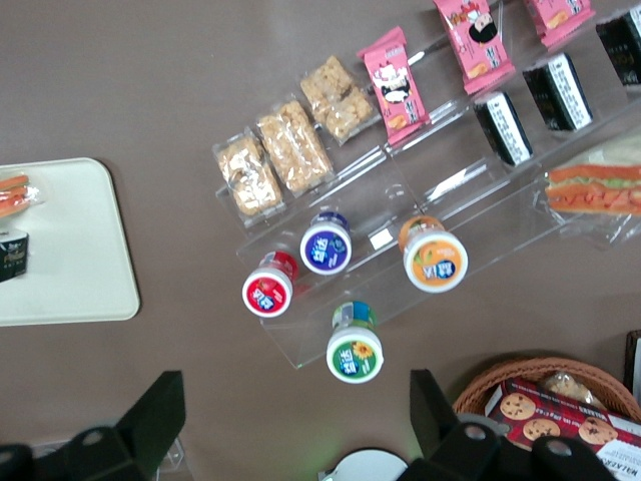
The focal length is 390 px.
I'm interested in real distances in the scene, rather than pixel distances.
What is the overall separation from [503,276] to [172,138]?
0.53 m

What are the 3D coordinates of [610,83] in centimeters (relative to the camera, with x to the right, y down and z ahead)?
(36.7, -20.2, 49.1)

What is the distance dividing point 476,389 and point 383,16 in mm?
541

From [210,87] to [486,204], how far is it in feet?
1.39

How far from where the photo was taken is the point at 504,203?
0.55 metres

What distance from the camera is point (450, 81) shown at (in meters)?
0.51

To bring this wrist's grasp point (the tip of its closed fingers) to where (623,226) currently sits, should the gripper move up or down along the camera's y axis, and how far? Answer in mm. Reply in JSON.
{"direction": "up", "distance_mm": 67}

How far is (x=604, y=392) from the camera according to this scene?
570mm

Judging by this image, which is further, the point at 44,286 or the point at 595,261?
the point at 44,286

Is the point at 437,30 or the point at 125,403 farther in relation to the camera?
the point at 125,403

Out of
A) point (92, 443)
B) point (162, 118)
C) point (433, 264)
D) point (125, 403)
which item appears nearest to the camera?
point (92, 443)

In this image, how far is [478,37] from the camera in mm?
437

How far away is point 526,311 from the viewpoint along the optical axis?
592mm

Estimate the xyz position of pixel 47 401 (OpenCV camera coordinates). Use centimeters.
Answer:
(-51.5, 29.8, 71.0)

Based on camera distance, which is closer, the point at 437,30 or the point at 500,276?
the point at 437,30

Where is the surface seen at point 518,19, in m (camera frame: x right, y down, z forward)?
(0.245, -0.281, 0.484)

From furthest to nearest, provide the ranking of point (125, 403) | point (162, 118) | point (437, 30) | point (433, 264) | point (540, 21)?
point (125, 403)
point (162, 118)
point (437, 30)
point (540, 21)
point (433, 264)

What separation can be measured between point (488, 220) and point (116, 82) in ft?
1.87

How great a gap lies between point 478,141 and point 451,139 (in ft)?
0.12

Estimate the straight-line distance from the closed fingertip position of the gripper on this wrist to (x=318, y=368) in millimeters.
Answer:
517

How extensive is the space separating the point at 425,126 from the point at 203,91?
1.013ft

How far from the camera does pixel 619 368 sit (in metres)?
0.60

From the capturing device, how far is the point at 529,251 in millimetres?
566

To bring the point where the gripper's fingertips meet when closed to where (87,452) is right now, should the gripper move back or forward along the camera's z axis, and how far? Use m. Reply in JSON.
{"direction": "back", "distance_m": 0.064}

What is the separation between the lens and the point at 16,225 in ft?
2.02

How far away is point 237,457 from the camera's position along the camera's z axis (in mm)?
712

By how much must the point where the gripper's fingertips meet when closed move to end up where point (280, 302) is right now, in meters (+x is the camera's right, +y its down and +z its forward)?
(-0.039, 0.015, 0.278)
